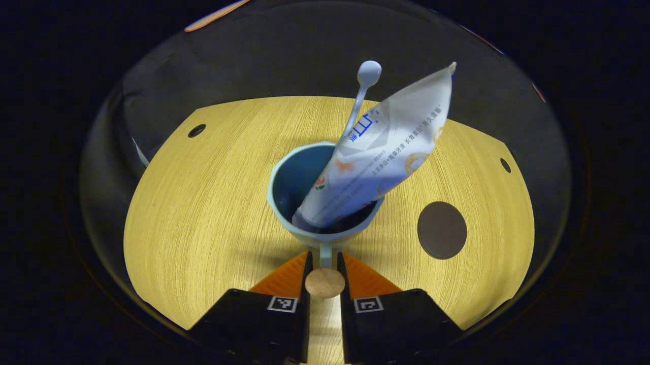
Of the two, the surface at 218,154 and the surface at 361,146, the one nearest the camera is the surface at 361,146.
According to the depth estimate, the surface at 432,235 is 167 mm from the camera.
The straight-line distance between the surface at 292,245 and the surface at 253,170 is 142 mm.
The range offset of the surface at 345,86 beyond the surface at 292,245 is 139 mm.
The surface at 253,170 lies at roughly 235 mm from the camera.
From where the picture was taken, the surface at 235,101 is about 367 mm away.
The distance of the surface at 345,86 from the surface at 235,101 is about 318 mm.
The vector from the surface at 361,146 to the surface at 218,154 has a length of 285 mm.
